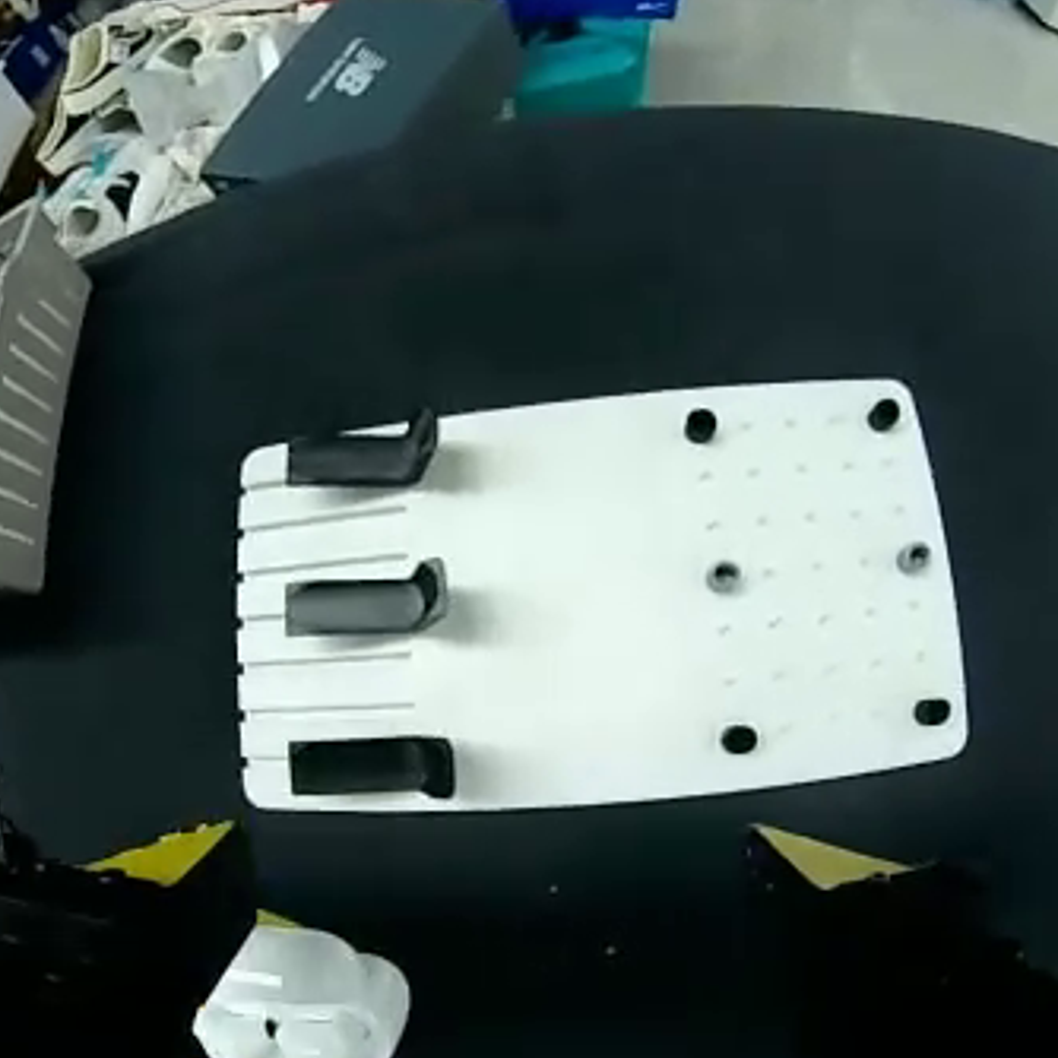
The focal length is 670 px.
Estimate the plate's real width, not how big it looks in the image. 16.0 cm
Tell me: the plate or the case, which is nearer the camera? The case
